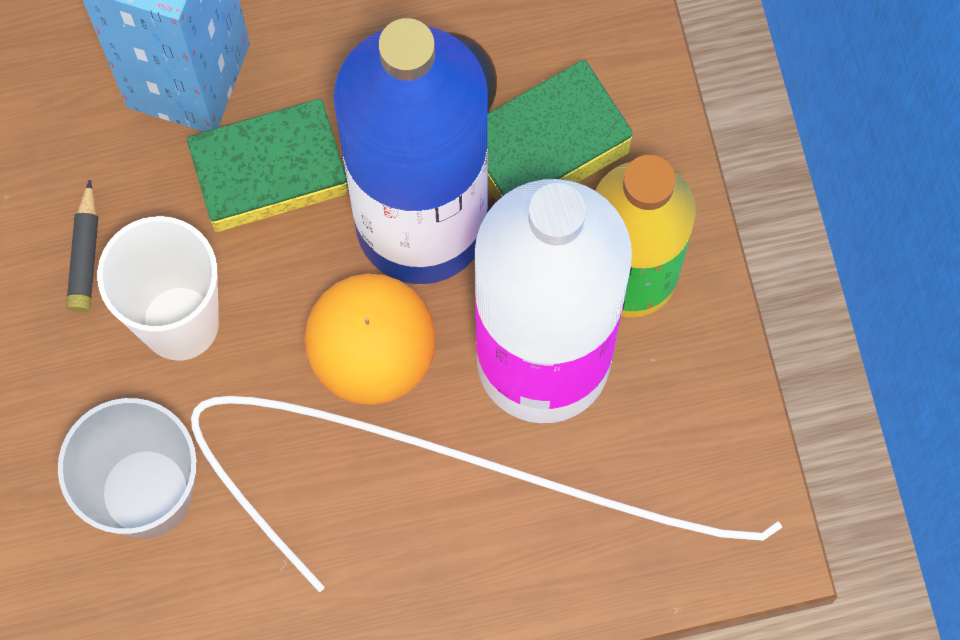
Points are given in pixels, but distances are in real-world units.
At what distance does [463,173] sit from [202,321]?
20.3cm

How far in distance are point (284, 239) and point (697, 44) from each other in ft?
2.948

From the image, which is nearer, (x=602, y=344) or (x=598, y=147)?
(x=602, y=344)

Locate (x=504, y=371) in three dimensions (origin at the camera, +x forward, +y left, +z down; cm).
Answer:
(146.1, -1.5, 3.1)

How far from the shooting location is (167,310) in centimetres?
157.4

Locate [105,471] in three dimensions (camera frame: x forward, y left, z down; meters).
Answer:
(1.537, 0.240, 0.097)

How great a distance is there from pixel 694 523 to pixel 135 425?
14.21 inches

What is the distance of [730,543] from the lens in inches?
60.45

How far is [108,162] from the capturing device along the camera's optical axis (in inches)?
63.20

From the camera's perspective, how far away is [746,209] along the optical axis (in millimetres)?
2343

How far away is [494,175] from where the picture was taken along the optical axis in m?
1.563

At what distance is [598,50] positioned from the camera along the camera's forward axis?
1.626 metres

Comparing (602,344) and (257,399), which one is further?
(257,399)

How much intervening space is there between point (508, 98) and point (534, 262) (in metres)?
0.339

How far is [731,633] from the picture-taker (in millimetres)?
2233

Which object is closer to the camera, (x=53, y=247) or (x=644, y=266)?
(x=644, y=266)

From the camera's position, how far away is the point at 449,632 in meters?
1.521

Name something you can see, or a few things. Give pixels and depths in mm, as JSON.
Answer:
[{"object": "sponge", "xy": [268, 165], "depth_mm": 1574}]
